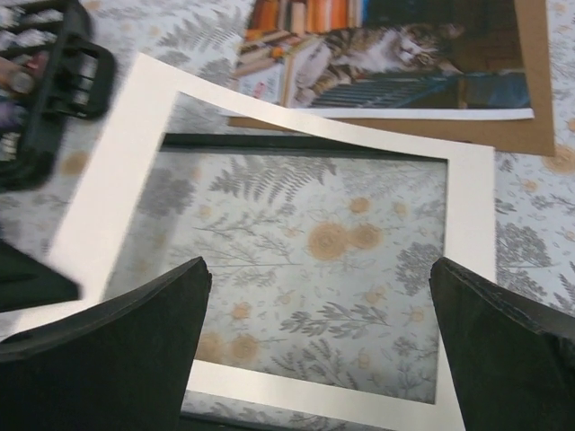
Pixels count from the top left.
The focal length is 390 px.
Would the point at (473, 27) be more than 8in from the camera in this shot?
Answer: yes
From this vantage point, how far off is the point at (127, 52)? [inches]
Answer: roughly 25.1in
From the camera, how far is the point at (467, 333)? [inches]
Answer: roughly 4.2in
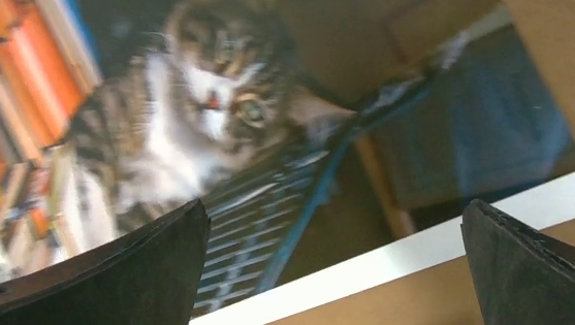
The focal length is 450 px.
Would the point at (494, 110) be more than 4in from the camera in this shot?
Answer: yes
From this vantage point, how far off is the point at (362, 213)? [inches]
Answer: roughly 8.2in
From the camera, how far is the point at (373, 296)? [inches]
Answer: roughly 8.4in
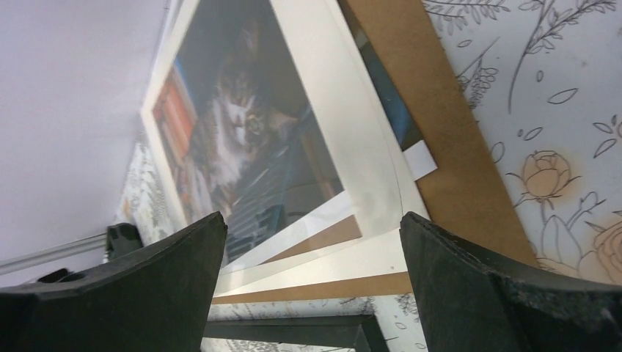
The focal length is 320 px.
Would the point at (63, 286) be more than 4.8in from the camera in this shot?
Answer: no
From this vantage point, how far off is the point at (339, 73)? [inches]
Answer: roughly 7.5in
From the camera, how far is the point at (130, 58)? [inches]
Answer: roughly 15.4in
